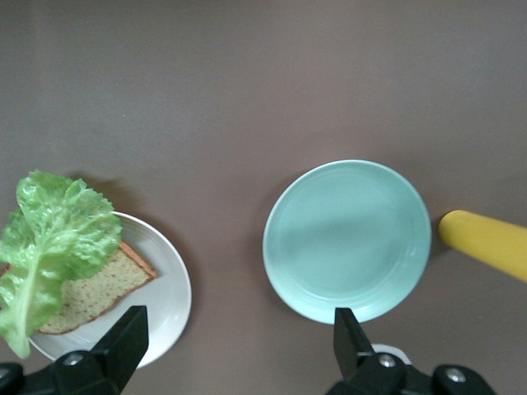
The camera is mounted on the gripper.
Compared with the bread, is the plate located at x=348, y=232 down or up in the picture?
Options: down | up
up
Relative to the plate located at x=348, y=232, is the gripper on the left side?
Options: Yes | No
Yes
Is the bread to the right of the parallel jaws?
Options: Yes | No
No
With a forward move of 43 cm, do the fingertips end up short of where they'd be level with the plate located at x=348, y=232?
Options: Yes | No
No
